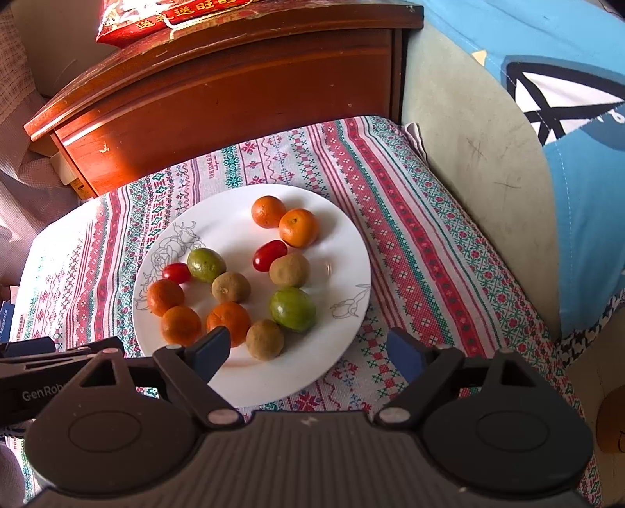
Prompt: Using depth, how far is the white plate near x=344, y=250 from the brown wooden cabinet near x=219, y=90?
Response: 22.2 centimeters

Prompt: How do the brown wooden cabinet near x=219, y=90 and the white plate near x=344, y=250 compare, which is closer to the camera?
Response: the white plate

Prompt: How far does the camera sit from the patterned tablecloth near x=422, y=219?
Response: 24.4 centimeters

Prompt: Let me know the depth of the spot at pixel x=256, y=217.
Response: 24.7 centimeters

